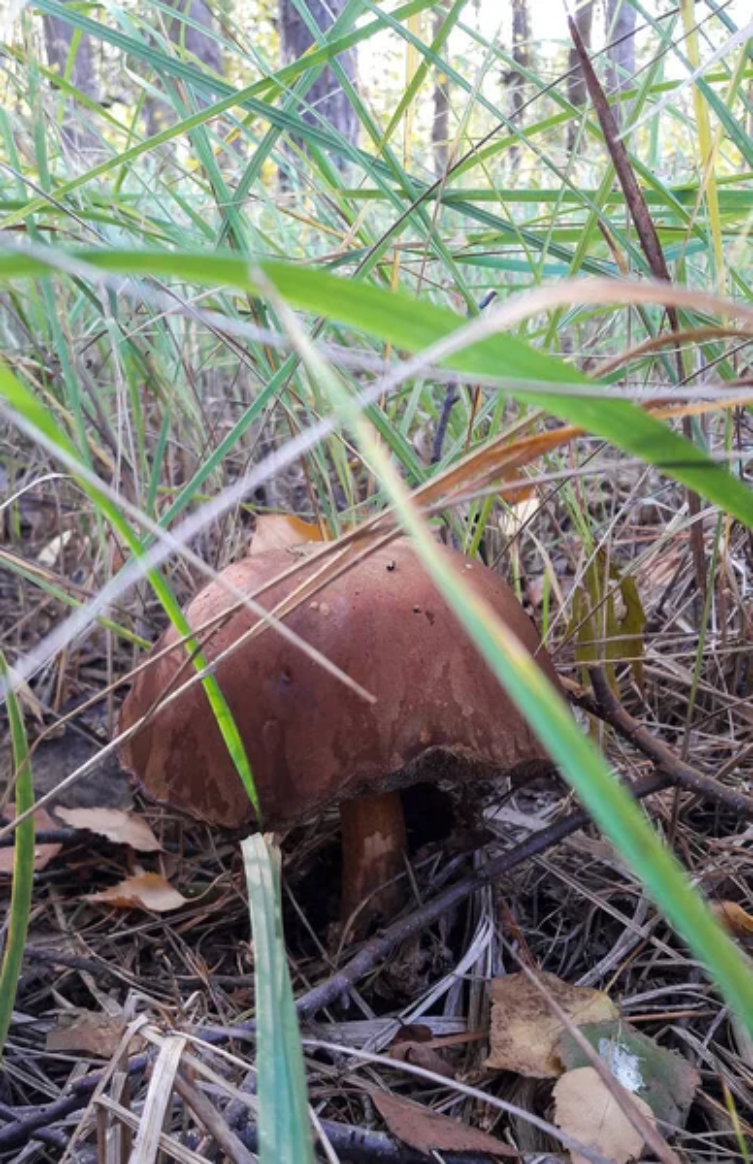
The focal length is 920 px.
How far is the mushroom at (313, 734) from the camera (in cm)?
18.7
